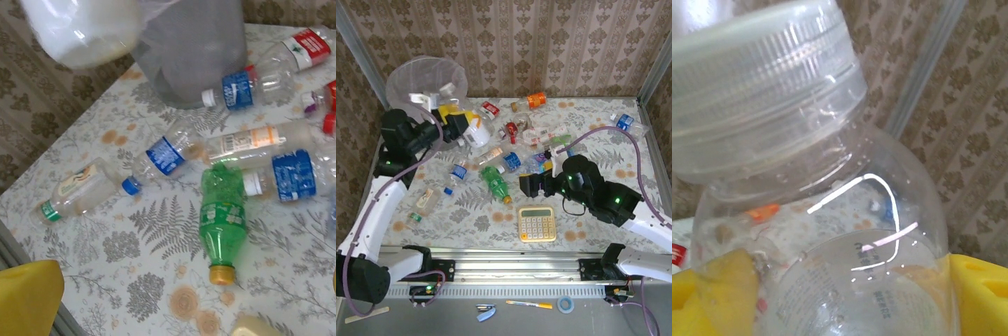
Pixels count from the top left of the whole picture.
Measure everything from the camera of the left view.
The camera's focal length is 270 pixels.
Relative to the hand, does the green bottle at (222,216) fall on the left or right? Reply in plain English. Right!
How far into the scene is the green bottle at (222,216), counting from the camera? Reply in plain English. 338 mm.
